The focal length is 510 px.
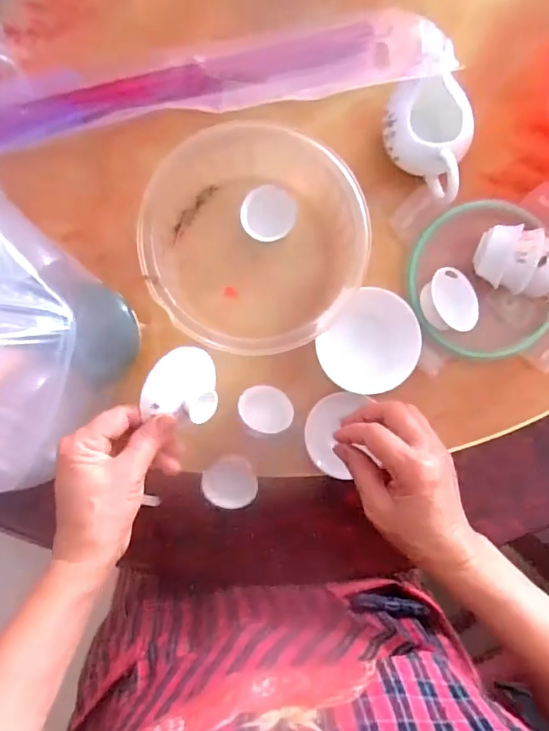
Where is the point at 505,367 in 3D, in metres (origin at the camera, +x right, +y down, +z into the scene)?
(0.207, 0.002, 0.458)

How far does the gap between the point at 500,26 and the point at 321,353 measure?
32.9 centimetres

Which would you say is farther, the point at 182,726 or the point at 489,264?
the point at 489,264

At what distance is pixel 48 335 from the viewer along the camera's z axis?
0.331 metres

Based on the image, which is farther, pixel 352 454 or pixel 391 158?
pixel 391 158

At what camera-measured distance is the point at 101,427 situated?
13.83 inches

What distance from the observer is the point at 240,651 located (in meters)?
0.335

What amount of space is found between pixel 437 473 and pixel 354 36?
0.342m

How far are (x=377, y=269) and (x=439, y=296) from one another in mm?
59

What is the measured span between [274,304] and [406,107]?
0.630 feet

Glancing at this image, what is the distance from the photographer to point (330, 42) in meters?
0.405

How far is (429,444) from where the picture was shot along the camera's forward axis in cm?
36.4

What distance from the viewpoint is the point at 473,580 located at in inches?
13.25

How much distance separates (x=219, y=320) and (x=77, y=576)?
234mm

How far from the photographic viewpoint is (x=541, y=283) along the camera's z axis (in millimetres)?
419

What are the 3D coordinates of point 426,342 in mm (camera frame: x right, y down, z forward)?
(135, -20, 455)

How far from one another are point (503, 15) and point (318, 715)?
54.0 centimetres

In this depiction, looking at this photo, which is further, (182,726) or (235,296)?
(235,296)

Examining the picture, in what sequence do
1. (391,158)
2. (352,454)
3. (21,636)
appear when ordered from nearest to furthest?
(21,636) < (352,454) < (391,158)

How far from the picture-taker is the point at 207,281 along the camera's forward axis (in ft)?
1.490

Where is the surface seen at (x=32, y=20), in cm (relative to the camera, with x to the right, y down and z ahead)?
(-20.7, -29.5, 43.7)

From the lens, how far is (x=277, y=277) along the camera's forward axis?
0.459m

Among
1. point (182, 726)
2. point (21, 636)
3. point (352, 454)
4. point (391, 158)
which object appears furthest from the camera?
point (391, 158)
